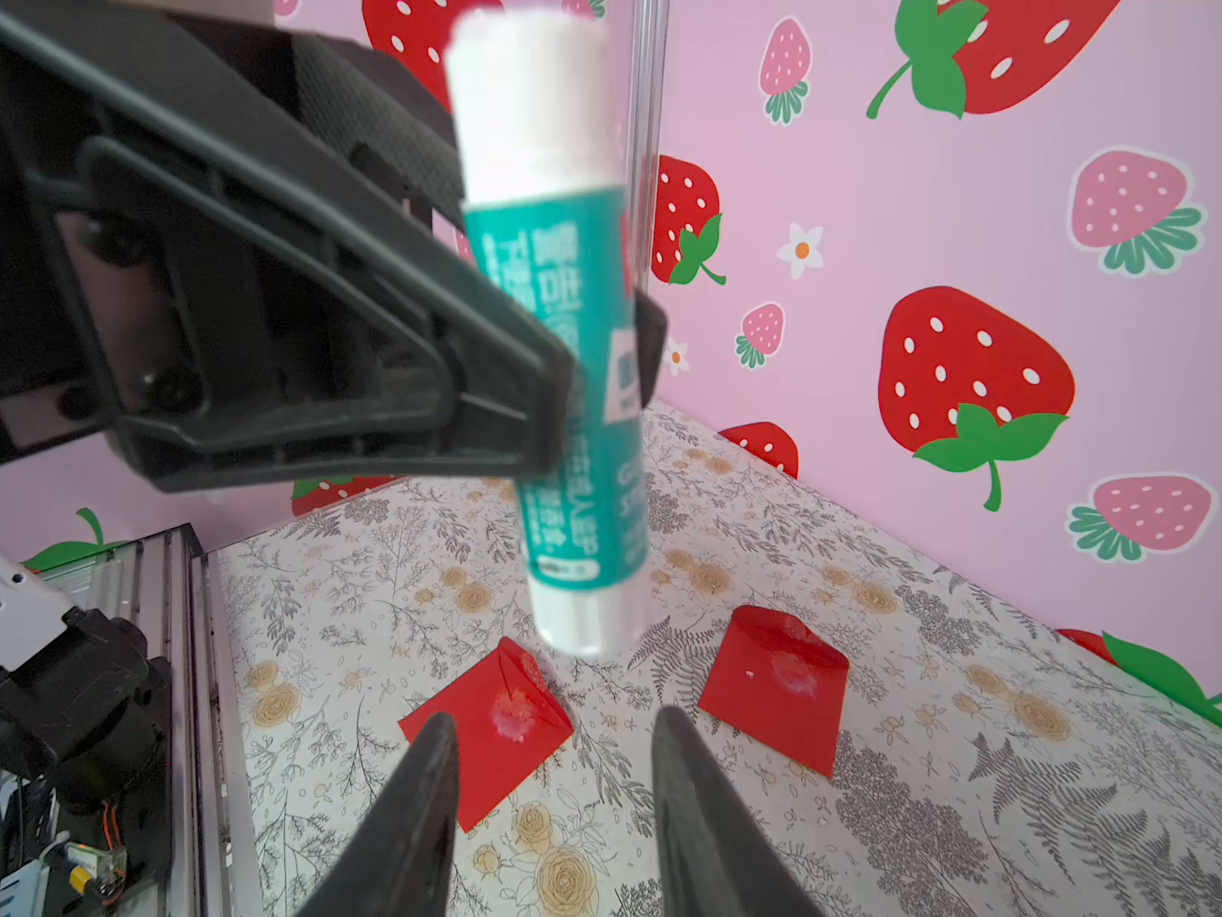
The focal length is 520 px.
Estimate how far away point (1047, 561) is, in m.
0.490
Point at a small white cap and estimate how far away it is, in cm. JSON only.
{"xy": [522, 62], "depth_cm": 6.2}
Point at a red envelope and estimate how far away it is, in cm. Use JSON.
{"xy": [777, 679], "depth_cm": 45.9}
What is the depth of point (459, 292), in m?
0.068
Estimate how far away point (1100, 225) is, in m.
0.400
